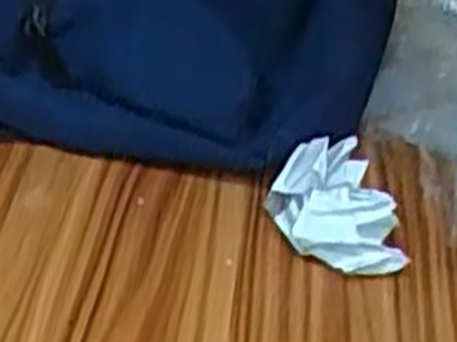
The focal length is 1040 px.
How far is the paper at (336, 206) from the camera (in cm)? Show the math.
Edges: (264, 206), (396, 206)
True size ≈ 7.3 cm
Size in the image = 396 − 264 = 132 px
Depth = focal length × true size ÷ size in the image = 1040 × 7.3 ÷ 132 = 57.5 cm
